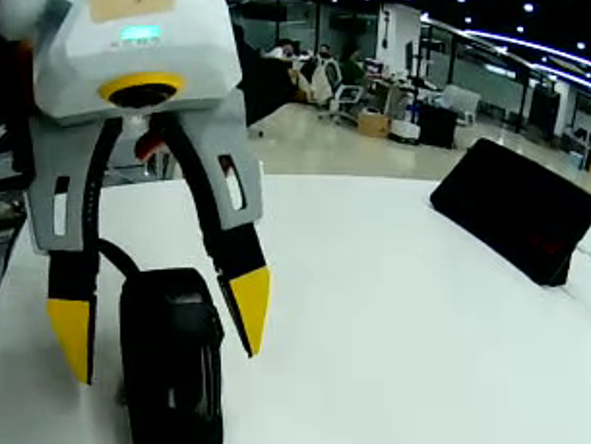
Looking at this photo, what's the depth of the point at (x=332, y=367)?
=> Approximately 0.26 m
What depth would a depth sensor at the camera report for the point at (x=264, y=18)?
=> Approximately 5.37 m
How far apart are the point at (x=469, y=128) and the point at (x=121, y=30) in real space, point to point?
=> Approximately 5.48 m
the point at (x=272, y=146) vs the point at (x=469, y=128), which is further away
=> The point at (x=469, y=128)
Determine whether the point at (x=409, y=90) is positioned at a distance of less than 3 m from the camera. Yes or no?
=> No
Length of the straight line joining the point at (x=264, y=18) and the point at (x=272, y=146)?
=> Approximately 3.05 m
